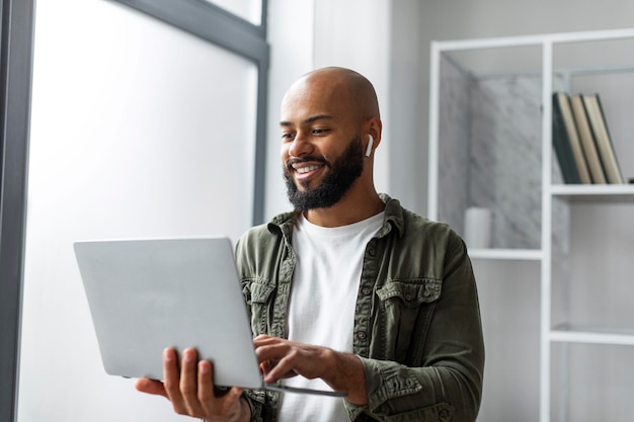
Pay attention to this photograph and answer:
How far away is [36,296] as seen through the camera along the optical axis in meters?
1.72

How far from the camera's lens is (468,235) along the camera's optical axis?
8.86 ft

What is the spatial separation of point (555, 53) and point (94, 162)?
68.7 inches

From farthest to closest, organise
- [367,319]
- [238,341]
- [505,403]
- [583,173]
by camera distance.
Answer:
1. [505,403]
2. [583,173]
3. [367,319]
4. [238,341]

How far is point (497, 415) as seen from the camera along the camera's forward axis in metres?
2.93

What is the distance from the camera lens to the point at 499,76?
2.92 m

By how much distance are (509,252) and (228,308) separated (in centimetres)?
164

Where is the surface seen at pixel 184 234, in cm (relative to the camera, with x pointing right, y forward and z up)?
(-36, 225, -6)

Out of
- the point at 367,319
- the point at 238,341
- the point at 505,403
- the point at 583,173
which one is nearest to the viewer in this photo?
the point at 238,341

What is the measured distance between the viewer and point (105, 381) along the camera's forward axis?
1949 mm

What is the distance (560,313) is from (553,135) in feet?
2.25

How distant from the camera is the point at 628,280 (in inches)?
110

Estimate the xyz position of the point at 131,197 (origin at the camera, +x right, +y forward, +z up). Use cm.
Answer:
(-46, 204, 3)

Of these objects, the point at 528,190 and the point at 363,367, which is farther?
the point at 528,190

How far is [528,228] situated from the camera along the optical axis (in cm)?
290

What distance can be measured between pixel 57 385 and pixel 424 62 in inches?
74.5

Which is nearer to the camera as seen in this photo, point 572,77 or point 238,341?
point 238,341

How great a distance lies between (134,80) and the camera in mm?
2062

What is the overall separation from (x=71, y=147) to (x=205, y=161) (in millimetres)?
579

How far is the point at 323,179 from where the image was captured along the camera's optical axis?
1.38 m

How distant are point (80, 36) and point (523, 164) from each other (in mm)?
1636

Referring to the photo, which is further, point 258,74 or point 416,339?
point 258,74

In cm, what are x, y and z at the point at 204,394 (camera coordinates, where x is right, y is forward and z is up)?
(-15, 112, -25)
